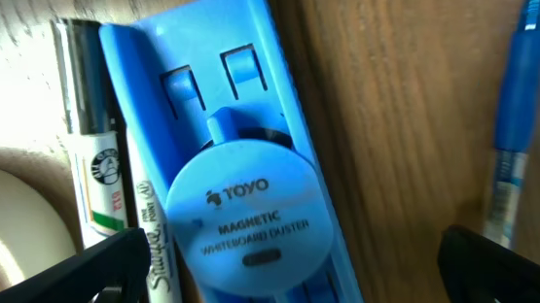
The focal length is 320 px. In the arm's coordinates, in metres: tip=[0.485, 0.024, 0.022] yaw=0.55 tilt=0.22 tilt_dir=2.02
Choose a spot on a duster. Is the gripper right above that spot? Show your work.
Duster: pixel (246, 203)
Going straight down, the gripper lands at: (289, 242)
Error right in the picture ≈ -0.013 m
Error up in the picture ≈ 0.013 m
Picture right, in the arm's axes = (cos(yaw), sin(yaw)) = (cos(0.55), sin(0.55)) = (0.853, 0.523)
Picture up, in the arm's axes = (-sin(yaw), cos(yaw)) = (-0.523, 0.853)
Move = error right * picture right + error up * picture up = -0.013 * (0.853, 0.523) + 0.013 * (-0.523, 0.853) = (-0.018, 0.004) m
Goal = tip + move = (0.485, 0.024) + (-0.018, 0.004) = (0.467, 0.028) m
Distance to move = sqrt((-0.018)^2 + 0.004^2) = 0.018 m
Lined up (within 0.02 m)? 0.018 < 0.02, so yes
